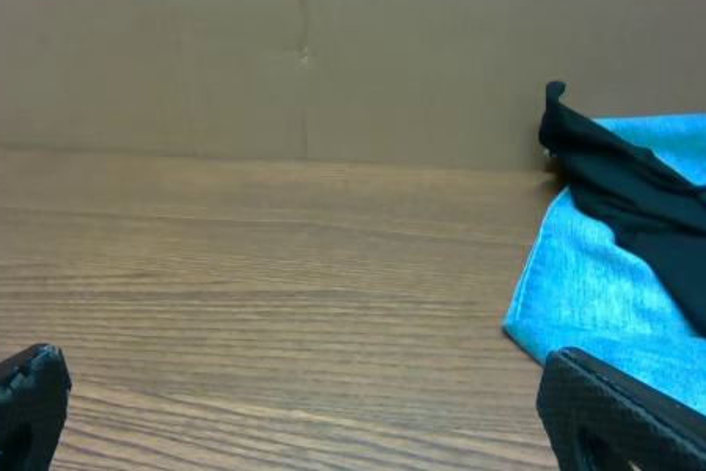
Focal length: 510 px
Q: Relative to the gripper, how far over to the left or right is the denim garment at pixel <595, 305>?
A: 214 millimeters right
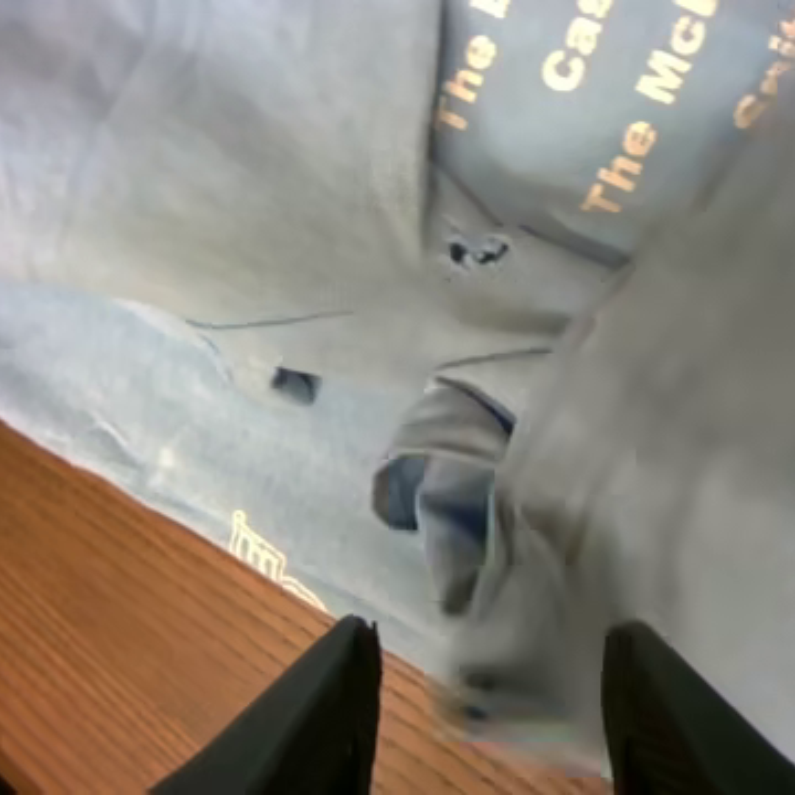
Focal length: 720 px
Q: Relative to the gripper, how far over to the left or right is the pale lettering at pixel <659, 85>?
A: 33 millimeters right
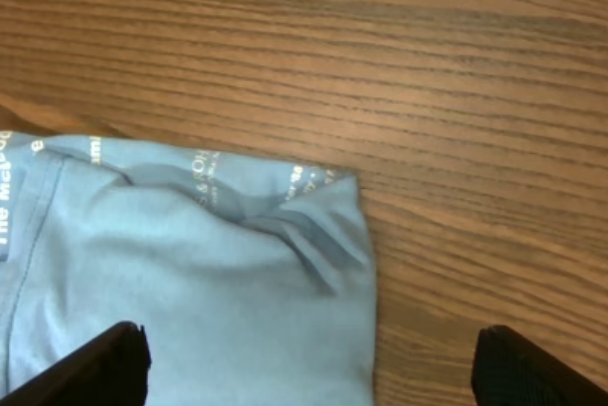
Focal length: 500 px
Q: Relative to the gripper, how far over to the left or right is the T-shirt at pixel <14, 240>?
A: 154 millimeters left
